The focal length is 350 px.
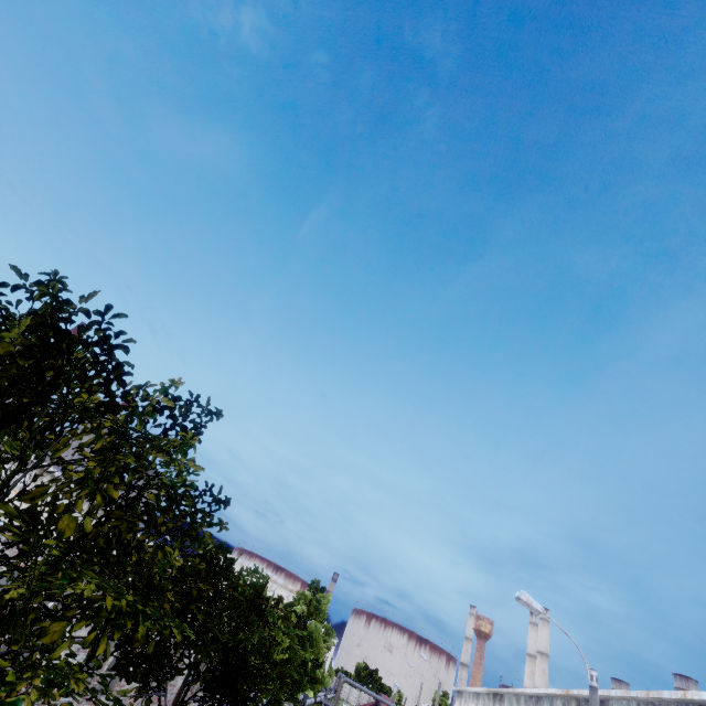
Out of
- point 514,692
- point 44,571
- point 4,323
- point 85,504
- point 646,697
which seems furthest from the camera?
point 85,504

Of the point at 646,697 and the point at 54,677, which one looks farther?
the point at 646,697

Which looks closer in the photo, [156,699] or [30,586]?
[30,586]

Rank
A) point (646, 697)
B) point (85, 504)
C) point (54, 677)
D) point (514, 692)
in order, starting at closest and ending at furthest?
1. point (54, 677)
2. point (646, 697)
3. point (514, 692)
4. point (85, 504)

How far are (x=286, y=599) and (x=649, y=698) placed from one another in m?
51.1

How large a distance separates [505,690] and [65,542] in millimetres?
38722

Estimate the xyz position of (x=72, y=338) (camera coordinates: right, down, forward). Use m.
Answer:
(-2.87, -0.15, 3.61)

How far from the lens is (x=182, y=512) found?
14.1 ft

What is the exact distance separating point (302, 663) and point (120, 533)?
21590mm

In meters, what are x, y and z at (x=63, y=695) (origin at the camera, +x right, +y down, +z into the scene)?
(-3.24, 3.83, 3.95)

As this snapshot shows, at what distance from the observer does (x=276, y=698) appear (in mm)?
18312

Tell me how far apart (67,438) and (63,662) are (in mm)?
2224

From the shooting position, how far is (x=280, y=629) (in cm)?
1150

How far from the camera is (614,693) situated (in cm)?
1606

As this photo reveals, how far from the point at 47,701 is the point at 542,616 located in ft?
337

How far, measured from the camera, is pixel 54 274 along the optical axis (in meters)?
5.00

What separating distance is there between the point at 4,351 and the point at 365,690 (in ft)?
269

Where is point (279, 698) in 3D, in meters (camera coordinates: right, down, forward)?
(-4.00, 18.86, 19.25)

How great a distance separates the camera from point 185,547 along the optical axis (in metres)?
6.83

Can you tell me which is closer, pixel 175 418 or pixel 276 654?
pixel 175 418

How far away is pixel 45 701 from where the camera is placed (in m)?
4.16

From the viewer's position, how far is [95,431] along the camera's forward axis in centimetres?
407

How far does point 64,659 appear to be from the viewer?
12.1 feet
